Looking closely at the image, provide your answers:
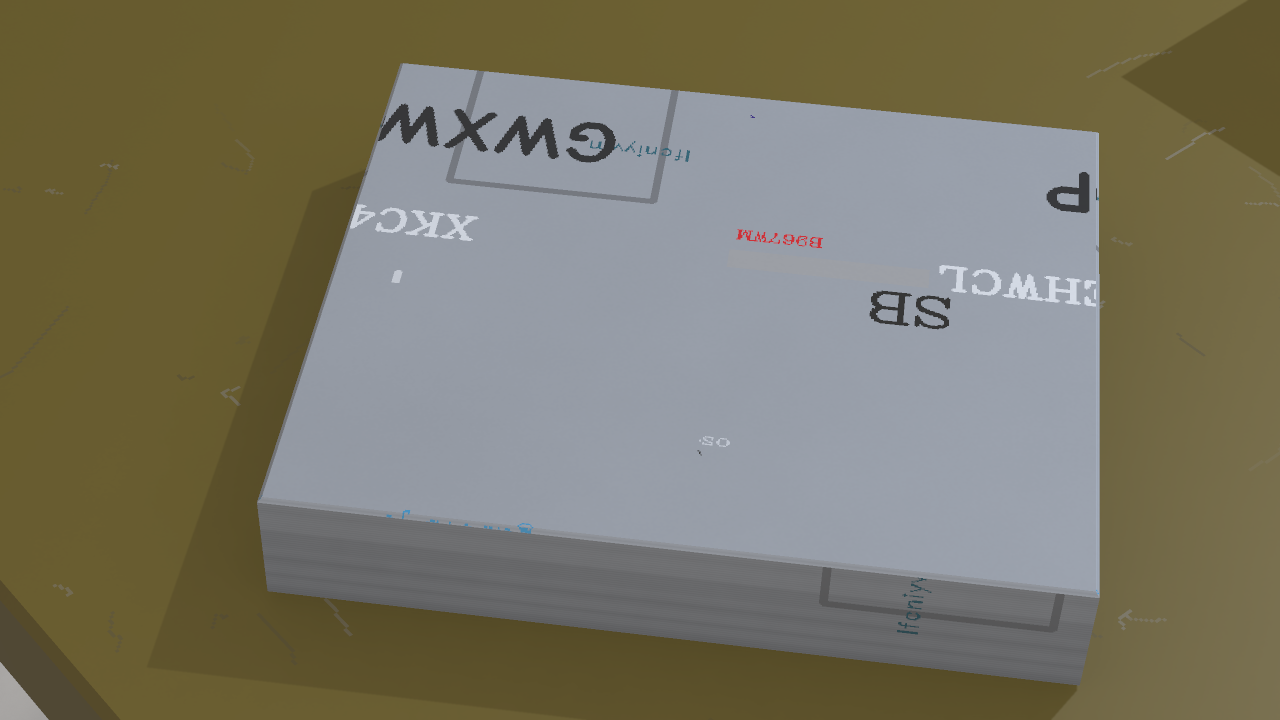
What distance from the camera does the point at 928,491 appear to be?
0.47 m

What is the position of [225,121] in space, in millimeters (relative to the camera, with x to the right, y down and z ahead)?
(-97, -56, 590)

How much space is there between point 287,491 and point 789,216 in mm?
126

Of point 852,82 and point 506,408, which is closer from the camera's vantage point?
point 506,408

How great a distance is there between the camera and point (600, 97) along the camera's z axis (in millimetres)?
557

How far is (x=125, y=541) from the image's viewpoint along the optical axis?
495mm

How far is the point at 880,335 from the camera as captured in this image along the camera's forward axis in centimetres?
50.4

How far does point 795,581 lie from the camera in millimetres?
464

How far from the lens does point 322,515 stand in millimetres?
469

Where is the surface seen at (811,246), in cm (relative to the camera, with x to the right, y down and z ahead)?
(3.6, -2.3, 52.3)

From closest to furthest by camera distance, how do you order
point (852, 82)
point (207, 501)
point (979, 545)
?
1. point (979, 545)
2. point (207, 501)
3. point (852, 82)

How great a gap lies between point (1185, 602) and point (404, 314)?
0.16m

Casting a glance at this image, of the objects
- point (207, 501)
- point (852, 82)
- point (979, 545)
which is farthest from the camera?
point (852, 82)

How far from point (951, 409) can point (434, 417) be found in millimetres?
100

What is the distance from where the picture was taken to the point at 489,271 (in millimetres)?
515

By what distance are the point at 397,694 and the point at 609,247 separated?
0.11 meters

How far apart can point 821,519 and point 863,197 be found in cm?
9.3

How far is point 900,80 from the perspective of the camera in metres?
0.61

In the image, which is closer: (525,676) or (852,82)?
(525,676)

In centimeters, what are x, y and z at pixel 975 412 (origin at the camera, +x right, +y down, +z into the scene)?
(6.5, 1.0, 48.9)

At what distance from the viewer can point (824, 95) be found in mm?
603

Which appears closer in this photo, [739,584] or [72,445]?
[739,584]

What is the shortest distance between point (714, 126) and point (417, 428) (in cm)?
11.1
